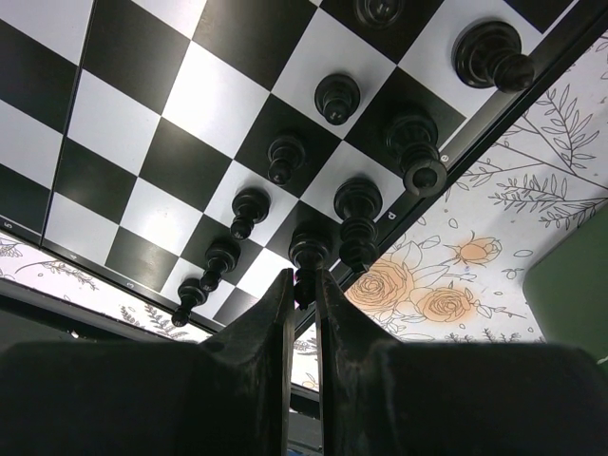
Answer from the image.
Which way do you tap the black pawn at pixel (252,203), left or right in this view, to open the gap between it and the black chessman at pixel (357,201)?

Left.

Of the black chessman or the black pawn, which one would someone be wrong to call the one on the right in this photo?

The black pawn.

